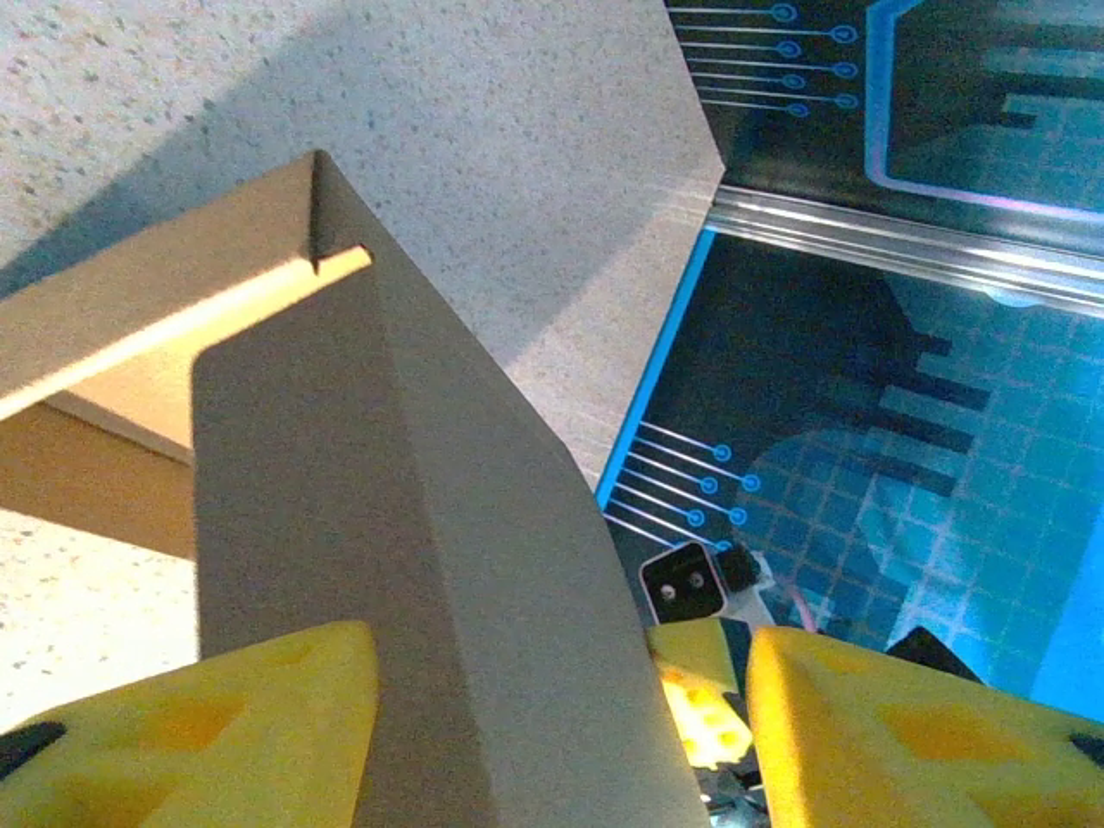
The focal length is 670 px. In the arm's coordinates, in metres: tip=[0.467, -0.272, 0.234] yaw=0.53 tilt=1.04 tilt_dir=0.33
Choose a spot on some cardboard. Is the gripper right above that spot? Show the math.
Cardboard: pixel (345, 501)
Spot straight below the gripper: (31, 370)
Error right in the image ≈ 0.012 m
Error up in the image ≈ -0.008 m
Image right, in the arm's axes = (cos(yaw), sin(yaw)) = (cos(0.53), sin(0.53)) = (0.863, 0.506)
Image up, in the arm's axes = (-sin(yaw), cos(yaw)) = (-0.506, 0.863)
Move = error right × image right + error up × image up = 0.012 × (0.863, 0.506) + (-0.008) × (-0.506, 0.863) = (0.014, -0.001) m
New position = tip + move = (0.467, -0.272) + (0.014, -0.001) = (0.481, -0.273) m
Distance to move = √(0.014² + (-0.001)²) = 0.014 m
Lined up (within 0.02 m)? 0.014 < 0.02, so yes
